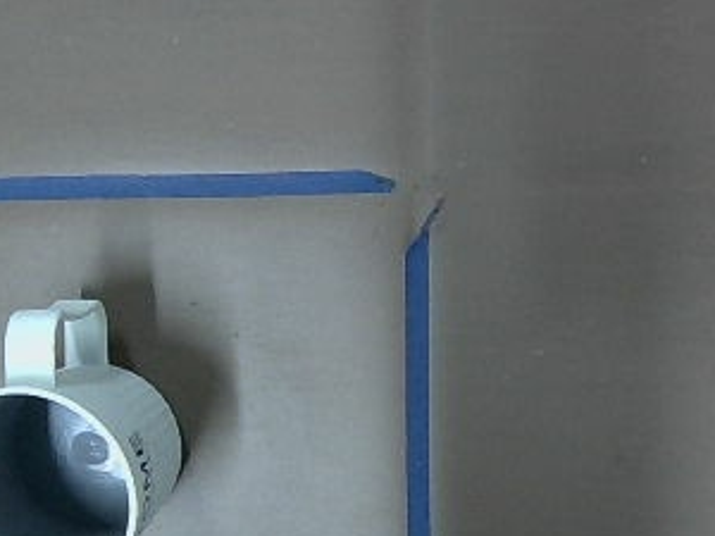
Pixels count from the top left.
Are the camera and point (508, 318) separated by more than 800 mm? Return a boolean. False
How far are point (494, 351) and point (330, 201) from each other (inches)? Around 3.8 in, point to point.
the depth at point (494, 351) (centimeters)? About 47.7 cm.
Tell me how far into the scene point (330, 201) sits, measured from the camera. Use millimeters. That's 476 mm.
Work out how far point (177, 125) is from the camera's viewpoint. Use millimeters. That's 477 mm.
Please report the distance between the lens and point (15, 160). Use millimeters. About 481 mm from the camera.
